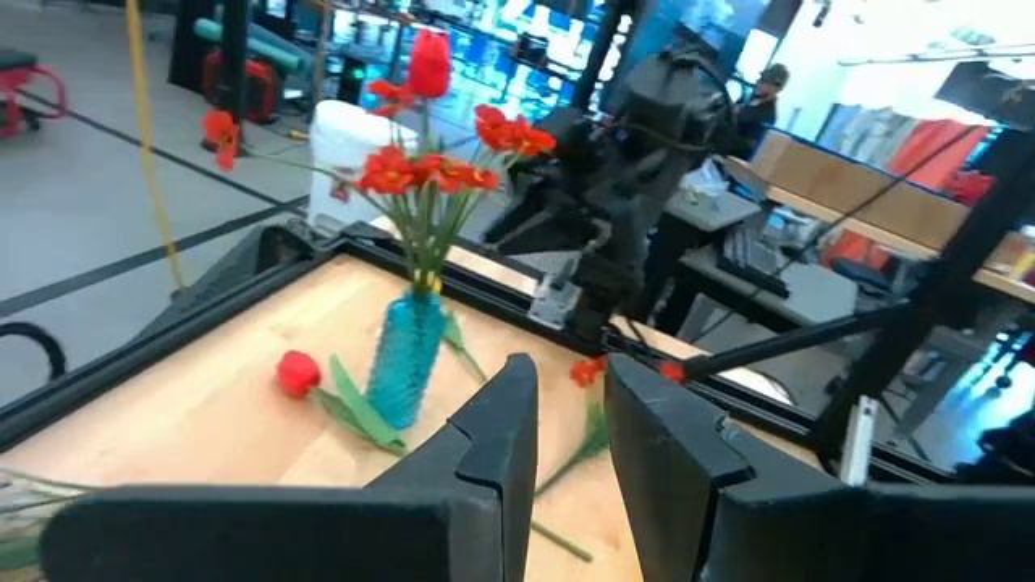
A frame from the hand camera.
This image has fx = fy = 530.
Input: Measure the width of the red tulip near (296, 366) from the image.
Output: 4.0 centimeters
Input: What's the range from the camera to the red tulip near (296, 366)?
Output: 49.5 centimeters
